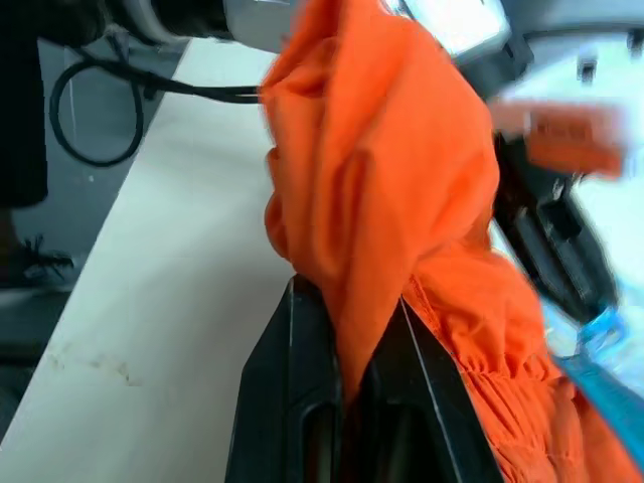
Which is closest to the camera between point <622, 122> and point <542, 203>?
point <622, 122>
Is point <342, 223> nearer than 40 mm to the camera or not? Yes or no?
No
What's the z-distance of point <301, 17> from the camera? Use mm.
88
